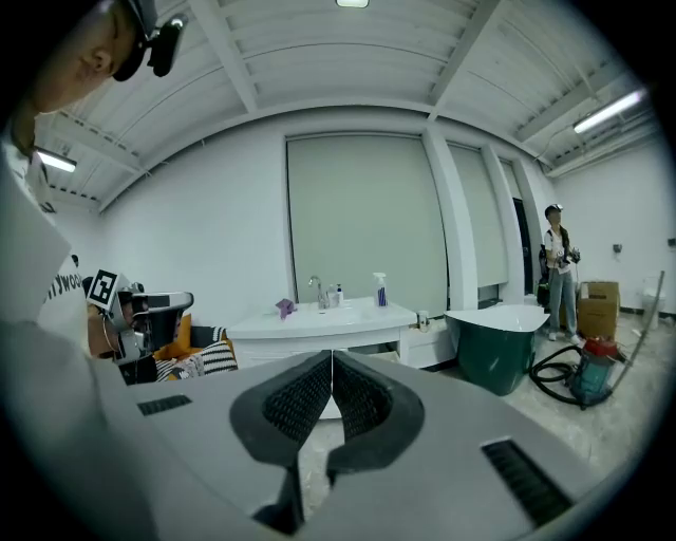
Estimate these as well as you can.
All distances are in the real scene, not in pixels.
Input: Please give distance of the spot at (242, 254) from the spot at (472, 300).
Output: 2.18 m
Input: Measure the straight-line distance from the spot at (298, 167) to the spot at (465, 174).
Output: 1.95 m
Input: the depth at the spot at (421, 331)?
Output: 1.32 m
